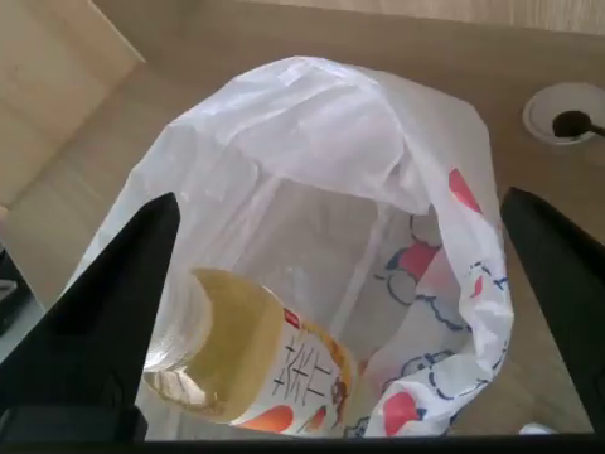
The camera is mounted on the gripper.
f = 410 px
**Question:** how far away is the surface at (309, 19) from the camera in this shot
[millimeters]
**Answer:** ~511 millimeters

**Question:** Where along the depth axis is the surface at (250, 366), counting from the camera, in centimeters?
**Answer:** ~17.8 centimeters

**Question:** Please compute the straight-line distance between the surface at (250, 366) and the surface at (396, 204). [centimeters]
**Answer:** ~17.1 centimeters

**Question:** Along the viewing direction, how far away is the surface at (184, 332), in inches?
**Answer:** ~6.1 inches

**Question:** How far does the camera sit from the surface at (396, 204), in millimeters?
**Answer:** ~301 millimeters

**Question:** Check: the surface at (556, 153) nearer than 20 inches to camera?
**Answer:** yes

